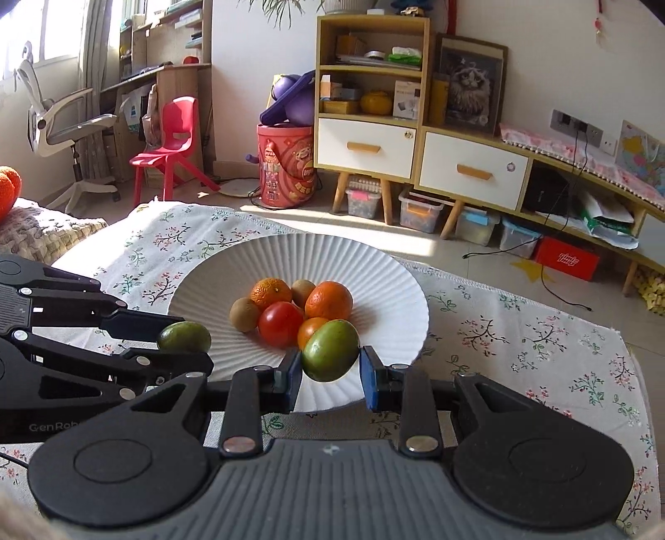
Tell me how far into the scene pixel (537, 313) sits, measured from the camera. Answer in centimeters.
~30.2 centimeters
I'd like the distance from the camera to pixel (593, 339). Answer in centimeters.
~26.4 centimeters
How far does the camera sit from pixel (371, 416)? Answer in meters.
~0.204 meters
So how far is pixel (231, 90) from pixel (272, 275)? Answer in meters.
~1.513 meters
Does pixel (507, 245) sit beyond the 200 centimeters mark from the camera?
No
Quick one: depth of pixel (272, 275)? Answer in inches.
~11.8 inches
